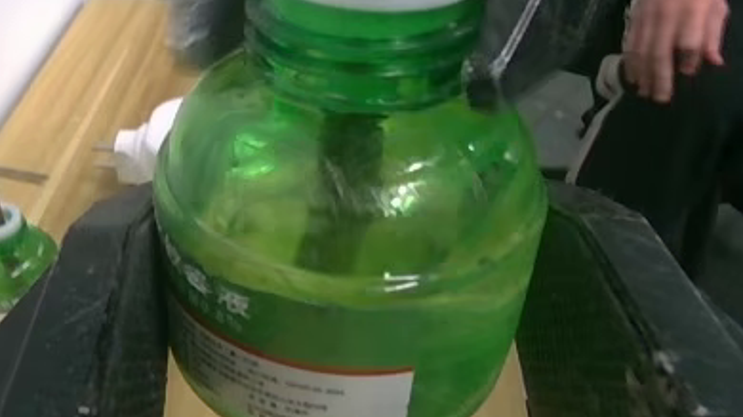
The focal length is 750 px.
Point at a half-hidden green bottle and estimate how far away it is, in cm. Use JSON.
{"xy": [353, 216], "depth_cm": 6.8}
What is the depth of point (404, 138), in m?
0.070
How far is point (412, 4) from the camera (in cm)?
6.4
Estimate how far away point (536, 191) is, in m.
0.075
